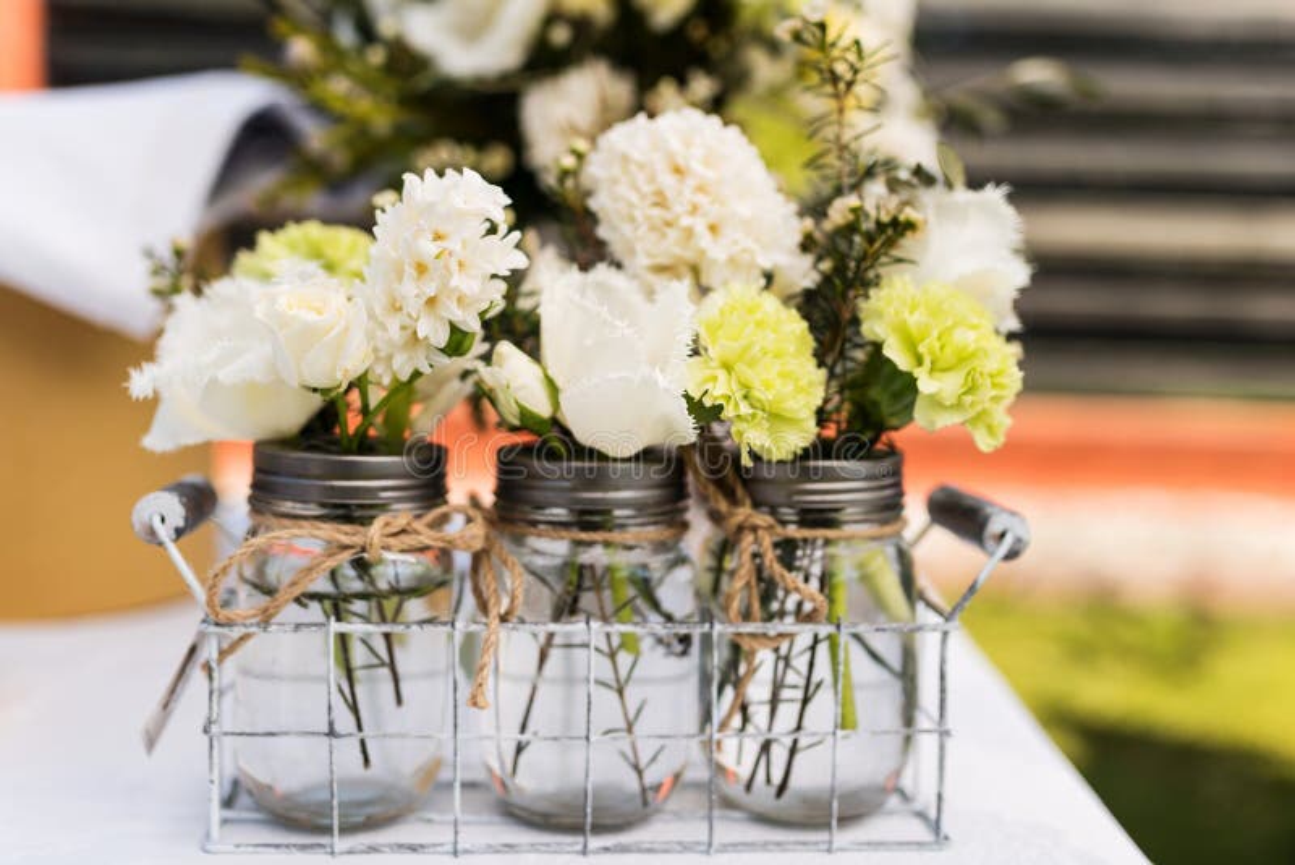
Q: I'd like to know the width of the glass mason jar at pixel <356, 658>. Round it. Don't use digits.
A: eight centimetres
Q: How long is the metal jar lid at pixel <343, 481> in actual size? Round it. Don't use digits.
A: seven centimetres
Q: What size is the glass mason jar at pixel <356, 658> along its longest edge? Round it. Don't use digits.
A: thirteen centimetres
